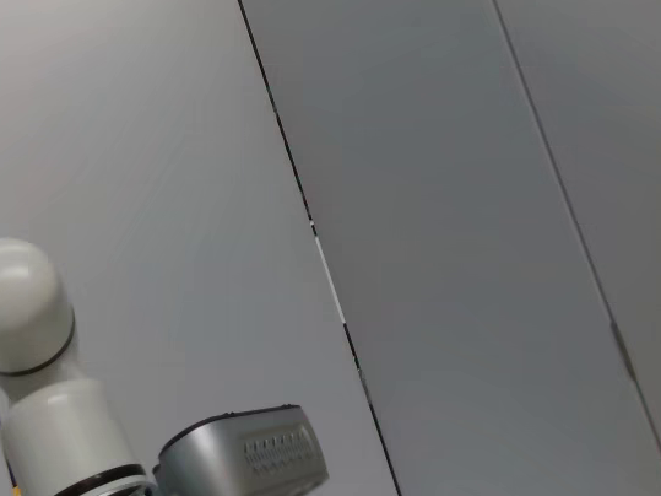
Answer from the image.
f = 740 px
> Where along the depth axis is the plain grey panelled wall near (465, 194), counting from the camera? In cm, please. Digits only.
71
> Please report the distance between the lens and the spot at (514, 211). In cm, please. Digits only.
66
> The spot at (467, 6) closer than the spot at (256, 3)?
Yes
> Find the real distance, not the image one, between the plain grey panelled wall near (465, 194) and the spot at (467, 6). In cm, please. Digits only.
17
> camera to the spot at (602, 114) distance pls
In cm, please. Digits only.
57
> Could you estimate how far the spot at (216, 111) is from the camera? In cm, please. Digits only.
95
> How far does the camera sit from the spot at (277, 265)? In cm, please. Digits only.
94
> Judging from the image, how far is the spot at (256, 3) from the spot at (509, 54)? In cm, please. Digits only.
44
